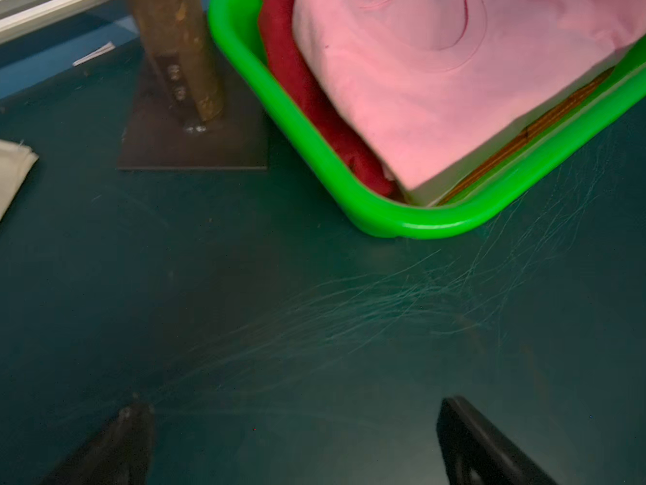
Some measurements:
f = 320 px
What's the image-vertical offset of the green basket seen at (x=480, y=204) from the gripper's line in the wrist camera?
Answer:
Up: 8 millimetres
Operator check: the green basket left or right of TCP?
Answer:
Right
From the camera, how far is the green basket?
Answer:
183 millimetres
